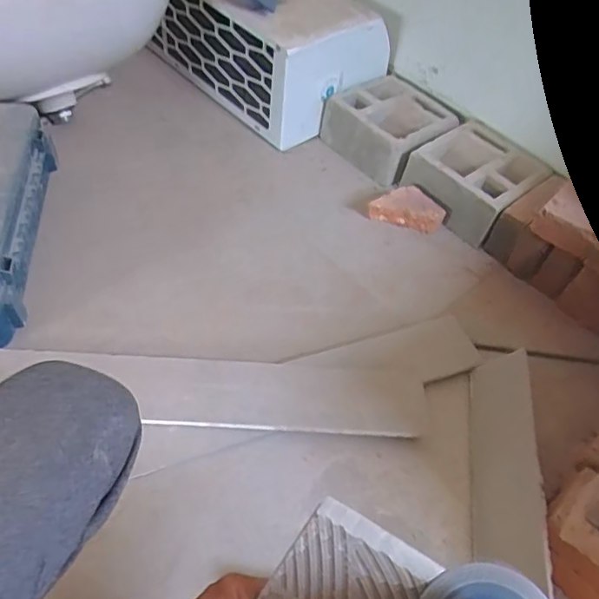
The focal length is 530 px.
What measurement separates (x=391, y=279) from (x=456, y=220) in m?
0.21

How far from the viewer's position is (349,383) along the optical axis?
0.74 metres

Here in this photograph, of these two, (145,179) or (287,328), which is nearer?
(287,328)

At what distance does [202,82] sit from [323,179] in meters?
0.40

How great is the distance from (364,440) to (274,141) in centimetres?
66.8

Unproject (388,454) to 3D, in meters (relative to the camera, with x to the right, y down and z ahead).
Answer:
(0.118, 0.205, 0.704)

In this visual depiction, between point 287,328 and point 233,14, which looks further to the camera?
point 233,14

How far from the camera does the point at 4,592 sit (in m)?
0.34

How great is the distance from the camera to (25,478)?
35.3 cm

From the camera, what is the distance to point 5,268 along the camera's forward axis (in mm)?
687

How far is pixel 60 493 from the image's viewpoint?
0.36 meters

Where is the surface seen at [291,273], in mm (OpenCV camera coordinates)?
(-14, -42, 875)

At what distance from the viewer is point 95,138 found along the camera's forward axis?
1026mm

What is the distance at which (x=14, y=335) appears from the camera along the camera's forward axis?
0.74 metres

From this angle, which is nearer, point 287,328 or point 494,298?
point 287,328

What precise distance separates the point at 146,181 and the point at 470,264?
0.64 meters

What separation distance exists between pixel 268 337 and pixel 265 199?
0.37 meters

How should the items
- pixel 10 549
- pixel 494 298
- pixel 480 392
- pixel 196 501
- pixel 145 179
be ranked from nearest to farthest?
1. pixel 10 549
2. pixel 196 501
3. pixel 480 392
4. pixel 494 298
5. pixel 145 179

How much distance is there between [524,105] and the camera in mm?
2058

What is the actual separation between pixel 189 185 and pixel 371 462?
2.172ft

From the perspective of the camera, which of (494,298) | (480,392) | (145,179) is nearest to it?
(480,392)

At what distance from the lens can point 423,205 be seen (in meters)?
0.98

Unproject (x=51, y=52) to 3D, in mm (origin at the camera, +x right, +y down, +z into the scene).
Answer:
(-398, -397, 853)
